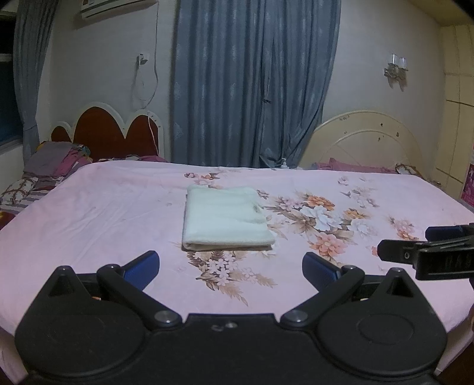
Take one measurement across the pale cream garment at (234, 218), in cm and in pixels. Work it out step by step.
Real size ≈ 18.0 cm
Endpoints: (184, 218), (265, 218)
Size in the image = 265 − 184 = 81 px
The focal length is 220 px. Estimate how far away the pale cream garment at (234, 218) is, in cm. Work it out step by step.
Depth = focal length × real size / size in the image = 220 × 18.0 / 81 = 48.9 cm
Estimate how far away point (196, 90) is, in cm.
163.6
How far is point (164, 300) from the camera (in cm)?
29.6
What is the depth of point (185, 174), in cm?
75.4
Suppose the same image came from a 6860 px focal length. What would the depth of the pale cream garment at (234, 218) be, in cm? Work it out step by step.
Depth = focal length × real size / size in the image = 6860 × 18.0 / 81 = 1524.4 cm
